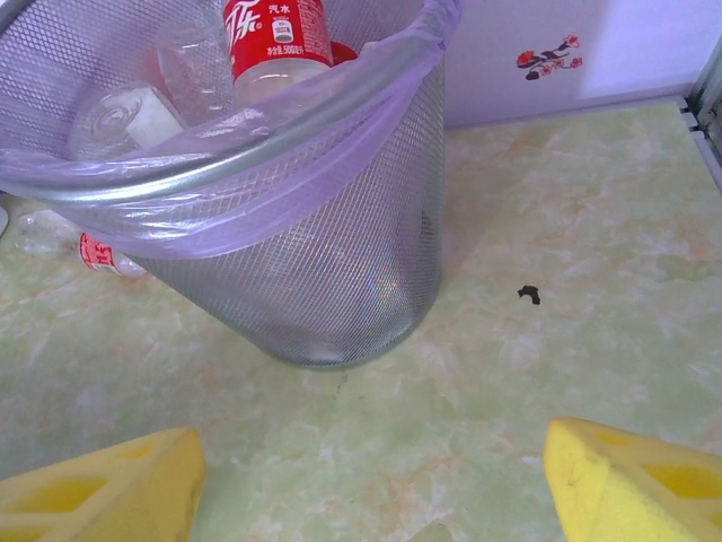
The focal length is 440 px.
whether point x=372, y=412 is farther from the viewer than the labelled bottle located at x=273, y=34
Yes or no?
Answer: yes
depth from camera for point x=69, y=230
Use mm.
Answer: ~562 mm
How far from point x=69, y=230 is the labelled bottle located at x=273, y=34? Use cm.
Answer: ~46.9 cm
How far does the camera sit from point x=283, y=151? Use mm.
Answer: ~158 mm
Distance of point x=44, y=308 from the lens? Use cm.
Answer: ~50.7 cm
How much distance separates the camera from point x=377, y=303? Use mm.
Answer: ~315 mm
